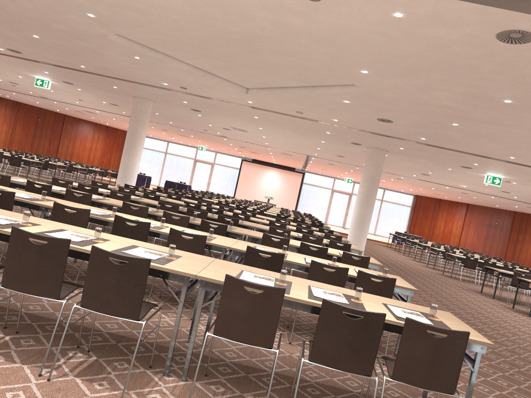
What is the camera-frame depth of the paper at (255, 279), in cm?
388.1
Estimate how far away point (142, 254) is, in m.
3.905
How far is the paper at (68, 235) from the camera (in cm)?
393.6
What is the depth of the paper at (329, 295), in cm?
385.2
